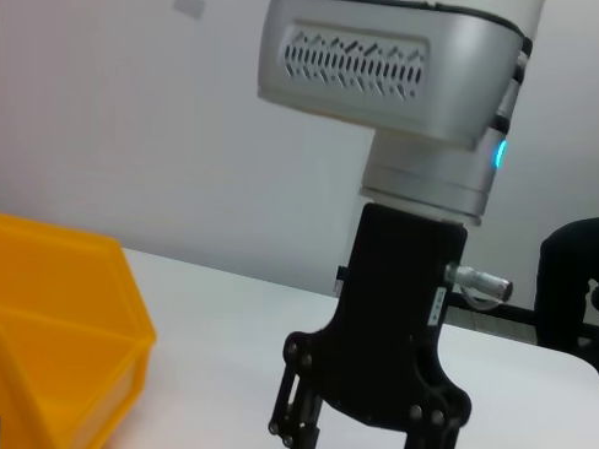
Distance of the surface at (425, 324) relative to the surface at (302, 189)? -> 502 mm
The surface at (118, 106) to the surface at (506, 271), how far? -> 2321 mm
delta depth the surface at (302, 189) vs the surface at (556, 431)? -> 199 mm
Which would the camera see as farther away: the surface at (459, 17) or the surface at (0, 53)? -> the surface at (0, 53)
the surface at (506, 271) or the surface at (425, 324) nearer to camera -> the surface at (425, 324)
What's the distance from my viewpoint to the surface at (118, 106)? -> 794 mm
